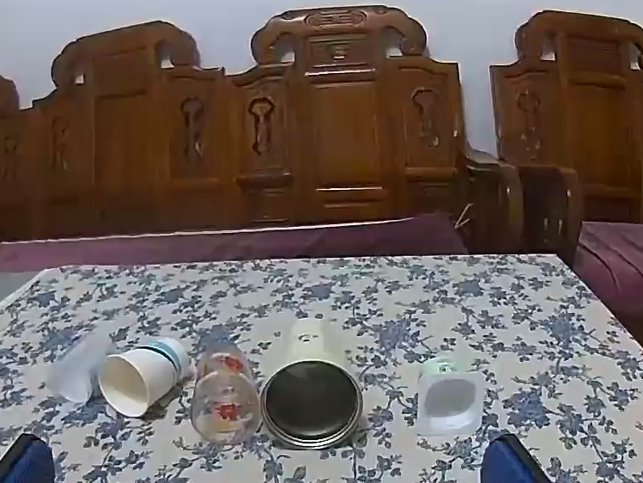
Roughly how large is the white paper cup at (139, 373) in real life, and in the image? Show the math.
Real size ≈ 10.3 cm
Endpoints: (107, 402), (176, 340)
Size in the image = √((176 − 107)² + (402 − 340)²) = 93 px
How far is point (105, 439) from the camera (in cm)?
50.5
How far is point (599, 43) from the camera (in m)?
1.268
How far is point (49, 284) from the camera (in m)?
0.936
